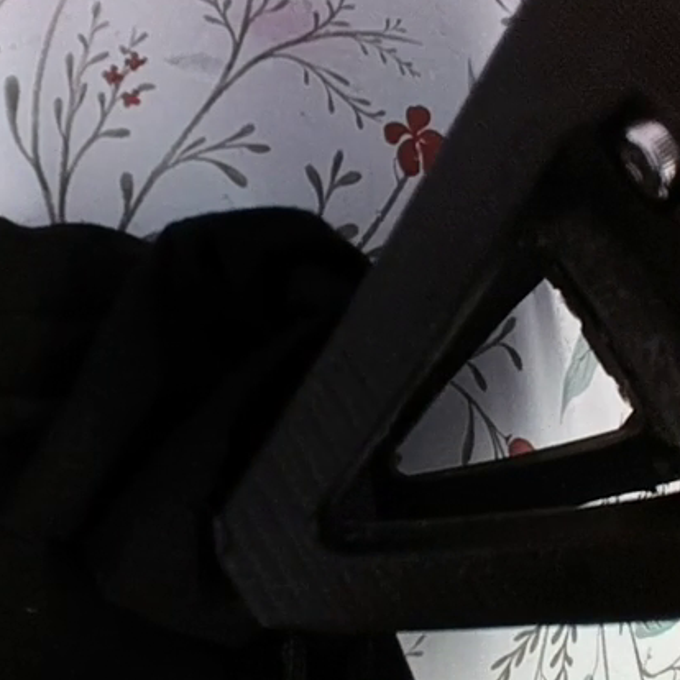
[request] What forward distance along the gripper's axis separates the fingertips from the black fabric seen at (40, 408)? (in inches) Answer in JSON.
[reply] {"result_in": 0.3}
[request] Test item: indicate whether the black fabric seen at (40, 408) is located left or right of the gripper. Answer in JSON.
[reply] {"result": "left"}
